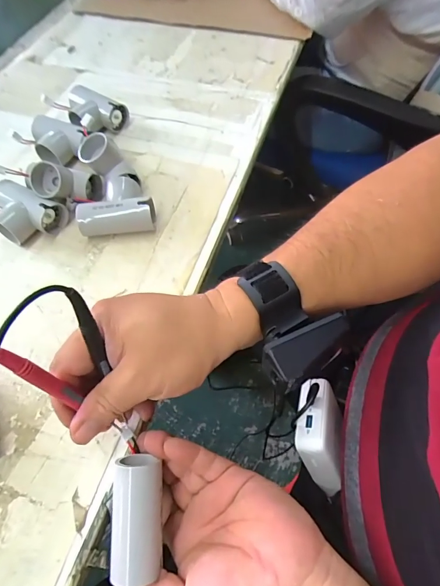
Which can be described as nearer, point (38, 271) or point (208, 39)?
point (38, 271)

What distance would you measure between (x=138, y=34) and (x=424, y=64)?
1.638 ft

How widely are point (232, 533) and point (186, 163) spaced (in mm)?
370

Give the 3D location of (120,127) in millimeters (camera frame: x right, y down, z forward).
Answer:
(-128, -213, 465)

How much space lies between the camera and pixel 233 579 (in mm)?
213

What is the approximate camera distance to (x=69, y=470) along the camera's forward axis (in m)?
0.272

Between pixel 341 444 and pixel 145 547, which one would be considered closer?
pixel 145 547

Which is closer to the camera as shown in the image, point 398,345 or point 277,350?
point 277,350

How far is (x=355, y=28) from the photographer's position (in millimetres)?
695

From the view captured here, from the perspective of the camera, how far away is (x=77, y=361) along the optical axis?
0.774ft

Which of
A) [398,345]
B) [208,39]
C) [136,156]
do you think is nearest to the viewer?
[398,345]

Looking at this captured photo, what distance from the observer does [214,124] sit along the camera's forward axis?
469 mm

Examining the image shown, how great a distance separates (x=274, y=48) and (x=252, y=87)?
0.104m

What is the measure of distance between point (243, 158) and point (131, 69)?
0.253 m

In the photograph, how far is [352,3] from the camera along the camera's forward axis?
0.537m

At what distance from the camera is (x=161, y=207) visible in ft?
1.319

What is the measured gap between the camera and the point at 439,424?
203 mm

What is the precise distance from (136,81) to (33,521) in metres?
0.532

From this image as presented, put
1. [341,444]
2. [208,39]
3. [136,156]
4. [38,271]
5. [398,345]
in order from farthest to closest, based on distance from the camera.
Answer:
[208,39]
[136,156]
[38,271]
[341,444]
[398,345]

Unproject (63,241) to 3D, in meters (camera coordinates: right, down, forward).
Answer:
(-0.165, -0.054, 0.384)

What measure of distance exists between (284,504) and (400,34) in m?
0.744

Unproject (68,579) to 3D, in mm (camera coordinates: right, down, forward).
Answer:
(-100, 189, 241)

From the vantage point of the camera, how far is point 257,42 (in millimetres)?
554
